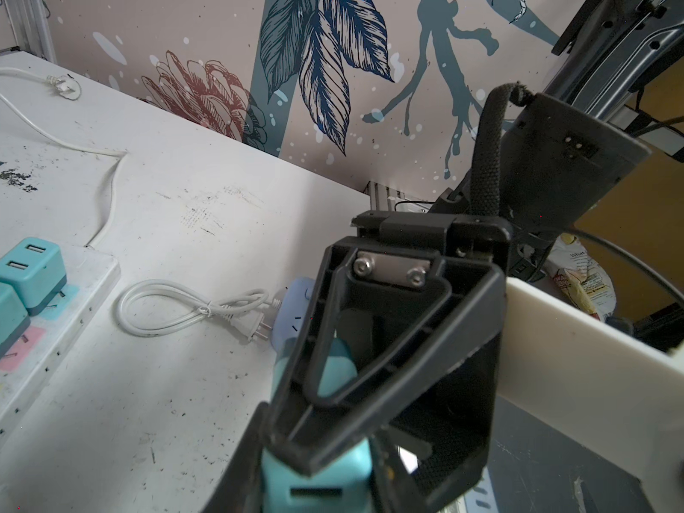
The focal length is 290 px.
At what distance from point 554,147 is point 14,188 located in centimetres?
51.7

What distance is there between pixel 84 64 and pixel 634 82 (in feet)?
2.76

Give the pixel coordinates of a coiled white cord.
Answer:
[172,311]

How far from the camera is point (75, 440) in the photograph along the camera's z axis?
206mm

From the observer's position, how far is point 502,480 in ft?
1.12

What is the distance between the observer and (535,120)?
15.6cm

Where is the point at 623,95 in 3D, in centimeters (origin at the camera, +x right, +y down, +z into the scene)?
(21.0, -11.3, 23.7)

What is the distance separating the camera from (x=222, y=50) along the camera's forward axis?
1.656 ft

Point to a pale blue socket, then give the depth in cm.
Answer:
[296, 306], 33.6 cm

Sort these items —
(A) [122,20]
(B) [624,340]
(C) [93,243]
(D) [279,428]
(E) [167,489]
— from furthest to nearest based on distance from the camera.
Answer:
(A) [122,20]
(C) [93,243]
(E) [167,489]
(B) [624,340]
(D) [279,428]

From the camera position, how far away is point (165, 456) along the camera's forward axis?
224 mm

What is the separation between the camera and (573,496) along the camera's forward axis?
14.51 inches

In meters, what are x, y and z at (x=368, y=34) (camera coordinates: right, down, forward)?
(0.042, -0.349, 0.484)

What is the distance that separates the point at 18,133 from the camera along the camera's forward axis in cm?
35.1

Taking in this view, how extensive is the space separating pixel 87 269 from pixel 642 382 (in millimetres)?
376

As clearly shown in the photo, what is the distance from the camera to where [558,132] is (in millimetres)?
151

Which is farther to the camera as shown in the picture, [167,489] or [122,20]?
[122,20]

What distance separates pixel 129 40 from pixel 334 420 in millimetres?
724

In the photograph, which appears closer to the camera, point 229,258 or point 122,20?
point 229,258

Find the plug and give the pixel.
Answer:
[316,482]
